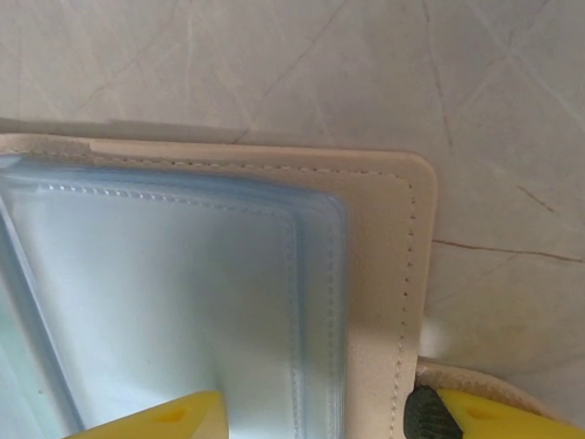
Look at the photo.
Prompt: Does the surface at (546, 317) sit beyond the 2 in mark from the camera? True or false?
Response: true

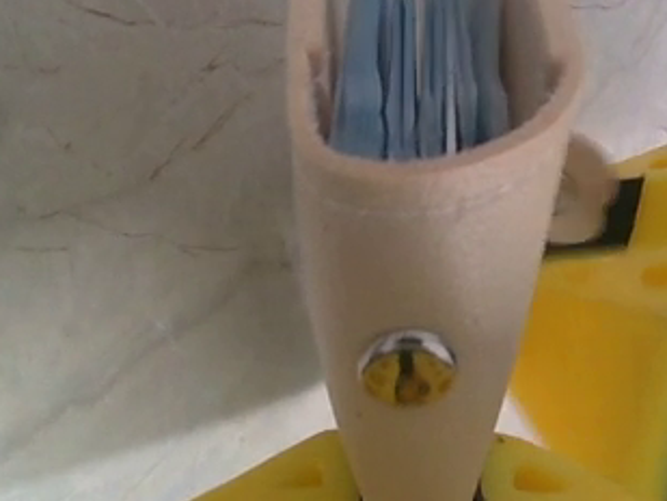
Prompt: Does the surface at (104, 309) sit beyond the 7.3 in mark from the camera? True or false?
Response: false

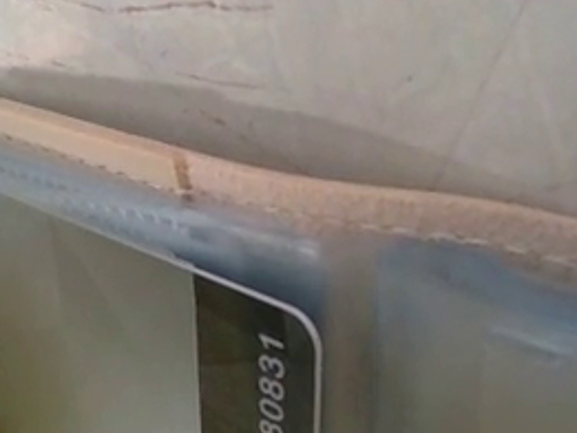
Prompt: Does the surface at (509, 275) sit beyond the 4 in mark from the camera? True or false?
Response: false

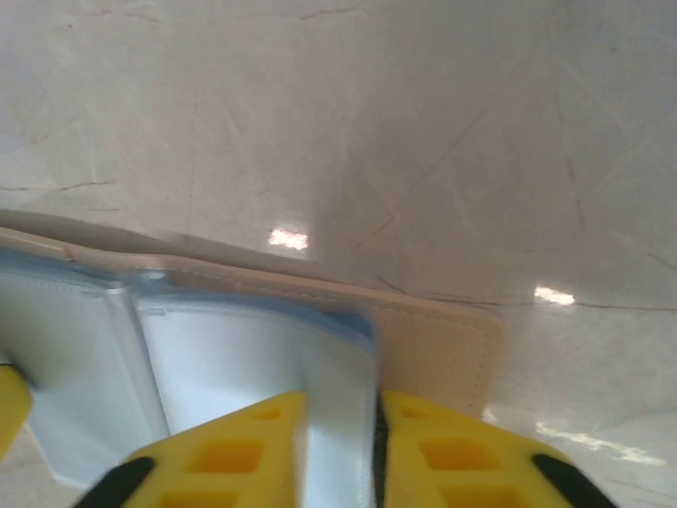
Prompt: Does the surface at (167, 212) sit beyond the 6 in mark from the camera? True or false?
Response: false

